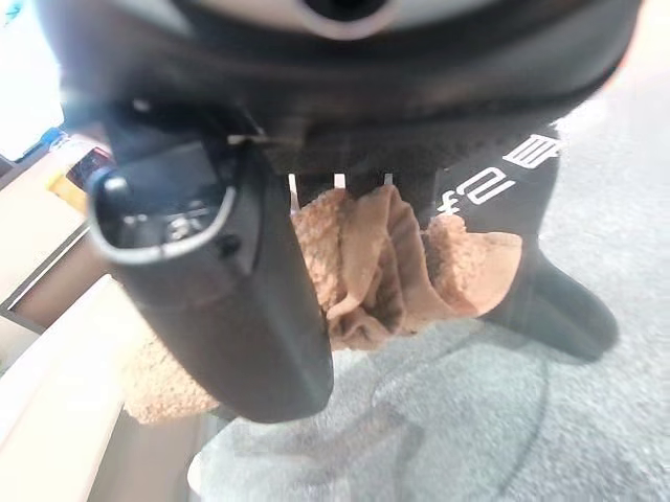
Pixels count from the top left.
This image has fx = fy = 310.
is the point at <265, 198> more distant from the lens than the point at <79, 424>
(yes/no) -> No
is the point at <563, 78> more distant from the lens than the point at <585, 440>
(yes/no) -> No
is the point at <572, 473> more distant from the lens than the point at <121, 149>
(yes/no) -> Yes
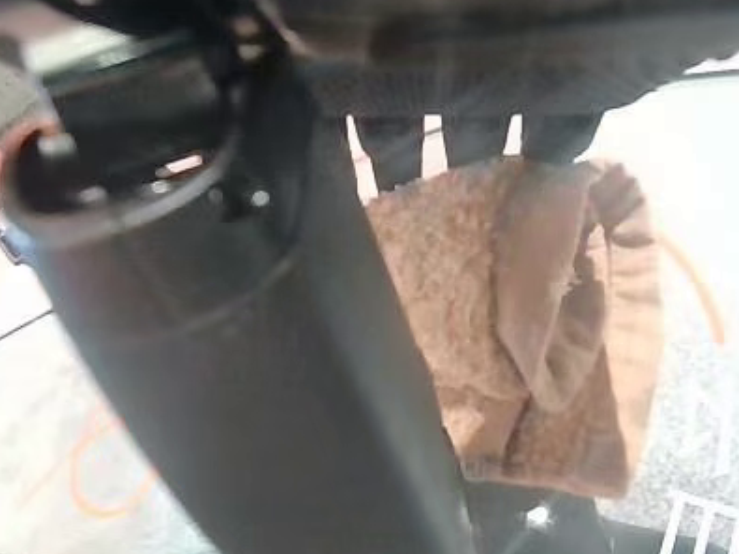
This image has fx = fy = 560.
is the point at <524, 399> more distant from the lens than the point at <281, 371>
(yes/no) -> Yes
